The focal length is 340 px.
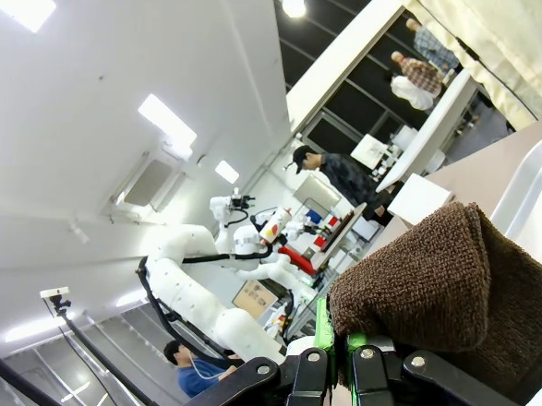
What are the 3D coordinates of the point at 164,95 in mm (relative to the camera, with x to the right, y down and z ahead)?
(-847, -867, 2524)

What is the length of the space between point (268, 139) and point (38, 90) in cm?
425.0

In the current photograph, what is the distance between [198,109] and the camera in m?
3.083

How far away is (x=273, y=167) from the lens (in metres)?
6.337

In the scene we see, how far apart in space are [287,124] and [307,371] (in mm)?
5929

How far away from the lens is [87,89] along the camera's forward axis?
5.817ft

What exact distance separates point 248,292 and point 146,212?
4.622ft

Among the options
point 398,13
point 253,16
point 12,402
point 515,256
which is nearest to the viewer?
point 515,256

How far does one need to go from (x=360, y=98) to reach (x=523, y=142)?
6.071 m

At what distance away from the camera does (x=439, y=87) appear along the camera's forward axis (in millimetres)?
4811

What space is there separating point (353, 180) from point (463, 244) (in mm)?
2395

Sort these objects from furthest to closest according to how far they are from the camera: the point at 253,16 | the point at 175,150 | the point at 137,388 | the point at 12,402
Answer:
the point at 175,150, the point at 253,16, the point at 12,402, the point at 137,388

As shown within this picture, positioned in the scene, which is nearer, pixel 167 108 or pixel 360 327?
pixel 360 327

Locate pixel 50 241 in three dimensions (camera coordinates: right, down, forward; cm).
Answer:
(-174.8, 28.3, 226.4)

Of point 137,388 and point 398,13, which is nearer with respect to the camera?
point 137,388

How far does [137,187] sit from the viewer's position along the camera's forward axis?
3.019 meters

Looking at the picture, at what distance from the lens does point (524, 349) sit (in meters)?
0.098

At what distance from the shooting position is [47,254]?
7.559ft

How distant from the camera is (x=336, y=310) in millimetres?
117

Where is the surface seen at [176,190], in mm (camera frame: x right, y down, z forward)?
(-1092, -151, 3811)

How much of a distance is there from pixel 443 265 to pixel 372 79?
21.652 ft

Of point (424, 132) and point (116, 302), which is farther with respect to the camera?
point (116, 302)

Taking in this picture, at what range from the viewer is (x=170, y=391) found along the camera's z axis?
338.4cm
